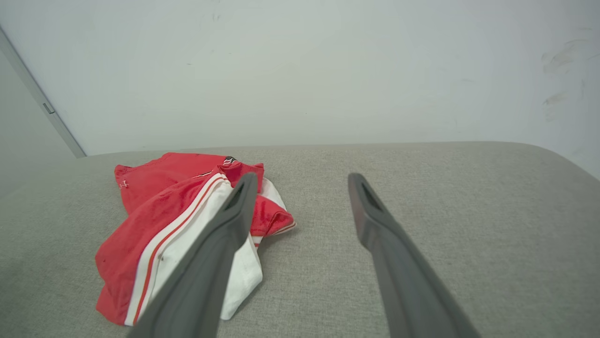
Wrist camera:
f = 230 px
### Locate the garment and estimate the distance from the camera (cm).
(154,206), 23.6 cm

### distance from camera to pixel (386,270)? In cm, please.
About 6.9 cm

